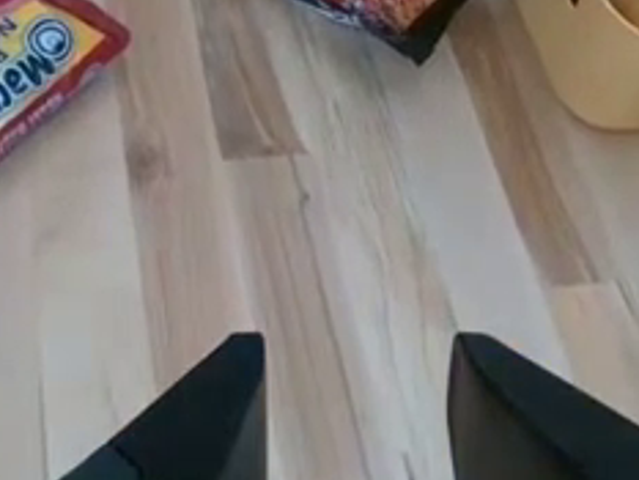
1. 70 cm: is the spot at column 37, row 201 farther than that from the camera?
No
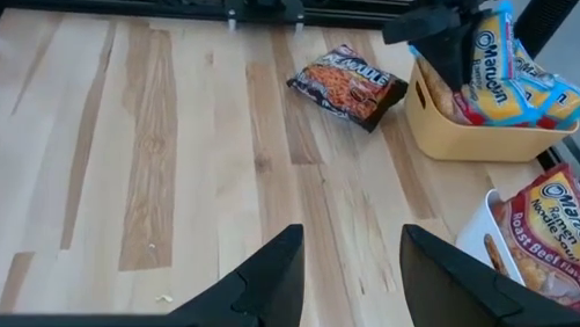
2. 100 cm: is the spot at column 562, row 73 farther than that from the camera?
Yes
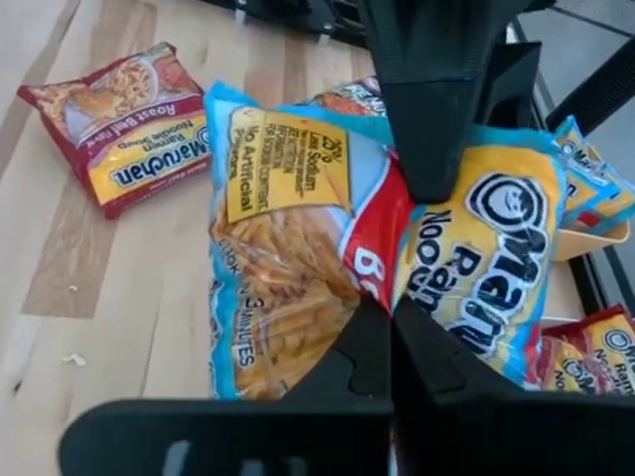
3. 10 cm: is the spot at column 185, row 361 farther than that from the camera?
Yes
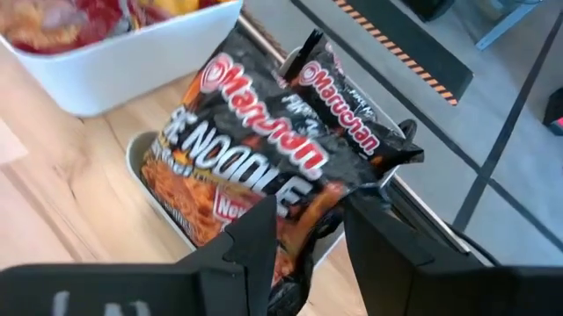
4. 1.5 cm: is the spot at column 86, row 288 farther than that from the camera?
Yes
